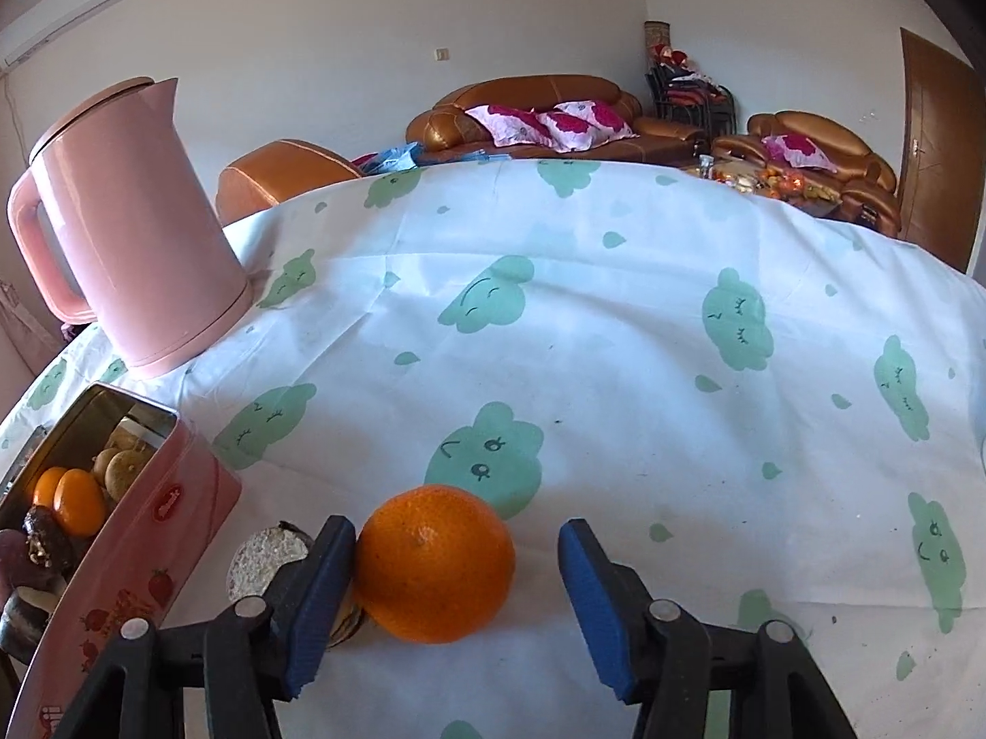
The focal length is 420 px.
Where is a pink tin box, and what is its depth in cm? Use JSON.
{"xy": [156, 534], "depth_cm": 13.2}
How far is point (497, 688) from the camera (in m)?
0.104
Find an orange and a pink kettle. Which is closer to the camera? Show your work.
Orange: at (433, 550), depth ≈ 10.2 cm
Pink kettle: at (161, 276), depth ≈ 23.7 cm
Comparison: 10.2 < 23.7
Answer: orange
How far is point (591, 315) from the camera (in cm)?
20.8
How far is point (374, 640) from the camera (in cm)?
12.0
